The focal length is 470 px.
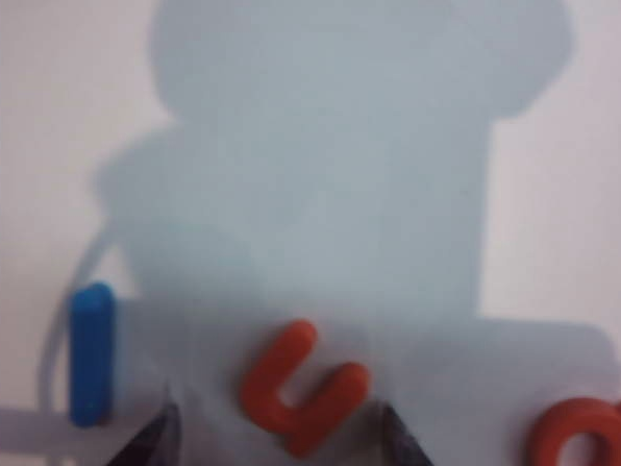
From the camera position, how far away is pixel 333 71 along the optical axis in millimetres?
95

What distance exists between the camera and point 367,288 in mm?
99

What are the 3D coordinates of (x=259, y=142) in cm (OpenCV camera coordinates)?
(-1.0, -1.9, 9.8)

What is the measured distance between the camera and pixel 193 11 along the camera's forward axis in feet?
0.319

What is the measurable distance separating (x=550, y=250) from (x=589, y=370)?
26 millimetres

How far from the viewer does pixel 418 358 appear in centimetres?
10.0

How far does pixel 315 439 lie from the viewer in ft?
0.336

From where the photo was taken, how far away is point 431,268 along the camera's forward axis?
0.097 meters

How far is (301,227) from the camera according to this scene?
0.326 feet

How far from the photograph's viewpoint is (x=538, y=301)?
95 mm

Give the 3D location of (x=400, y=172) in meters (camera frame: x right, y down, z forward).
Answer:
(0.018, -0.012, 0.095)

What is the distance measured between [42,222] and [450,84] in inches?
3.63

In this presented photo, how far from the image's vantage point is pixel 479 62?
9.0cm

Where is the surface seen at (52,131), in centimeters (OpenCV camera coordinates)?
(-5.6, -2.2, 10.5)

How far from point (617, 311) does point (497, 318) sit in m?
0.023

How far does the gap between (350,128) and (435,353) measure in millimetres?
50
